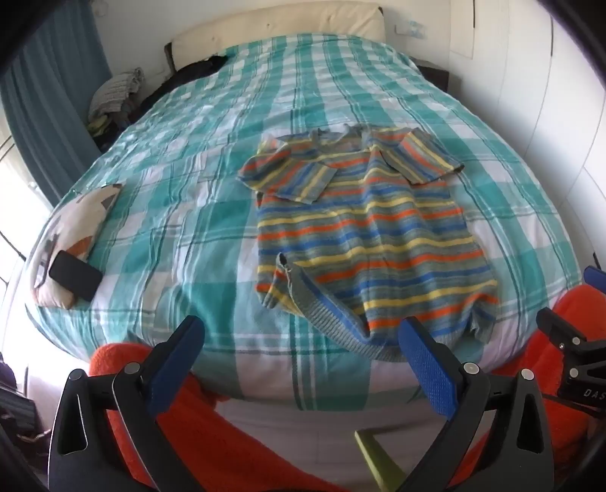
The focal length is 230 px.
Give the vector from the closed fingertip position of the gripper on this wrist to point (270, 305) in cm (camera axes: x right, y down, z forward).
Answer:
(-3.6, 3.3, 15.4)

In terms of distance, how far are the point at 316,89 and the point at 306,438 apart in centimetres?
123.2

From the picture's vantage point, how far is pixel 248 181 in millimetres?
414

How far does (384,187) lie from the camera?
0.37 meters

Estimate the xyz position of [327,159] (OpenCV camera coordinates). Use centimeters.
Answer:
(5.5, -18.6, 44.8)

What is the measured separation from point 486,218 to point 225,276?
0.46m

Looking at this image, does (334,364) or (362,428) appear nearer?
(334,364)

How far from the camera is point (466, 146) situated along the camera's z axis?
0.44 m

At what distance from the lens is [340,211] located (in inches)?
14.43

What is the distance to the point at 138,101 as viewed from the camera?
1.56 meters

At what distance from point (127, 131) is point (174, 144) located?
804 millimetres

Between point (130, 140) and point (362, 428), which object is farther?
point (130, 140)

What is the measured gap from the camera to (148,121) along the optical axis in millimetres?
977

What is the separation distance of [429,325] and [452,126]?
57.4cm

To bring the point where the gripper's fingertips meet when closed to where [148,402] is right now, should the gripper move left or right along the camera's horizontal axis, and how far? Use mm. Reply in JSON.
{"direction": "left", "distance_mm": 50}

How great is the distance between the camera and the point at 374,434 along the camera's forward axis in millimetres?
510

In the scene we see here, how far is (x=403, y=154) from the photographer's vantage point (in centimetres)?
43.3

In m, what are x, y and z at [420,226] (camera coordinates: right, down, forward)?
(0.181, -0.037, 0.317)

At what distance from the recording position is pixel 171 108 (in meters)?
1.05

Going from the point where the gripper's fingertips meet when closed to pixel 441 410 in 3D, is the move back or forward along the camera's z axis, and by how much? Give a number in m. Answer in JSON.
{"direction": "back", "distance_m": 0.073}

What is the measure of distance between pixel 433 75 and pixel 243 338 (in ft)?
6.42

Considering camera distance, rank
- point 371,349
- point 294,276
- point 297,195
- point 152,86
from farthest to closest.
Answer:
point 152,86
point 297,195
point 294,276
point 371,349

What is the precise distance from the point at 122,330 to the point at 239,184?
1.164 ft

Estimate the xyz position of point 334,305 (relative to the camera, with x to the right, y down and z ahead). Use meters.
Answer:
(0.041, 0.064, 0.272)

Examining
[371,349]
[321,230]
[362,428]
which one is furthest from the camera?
[362,428]

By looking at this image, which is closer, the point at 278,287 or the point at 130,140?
the point at 278,287

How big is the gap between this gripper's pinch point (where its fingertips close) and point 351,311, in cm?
15.2
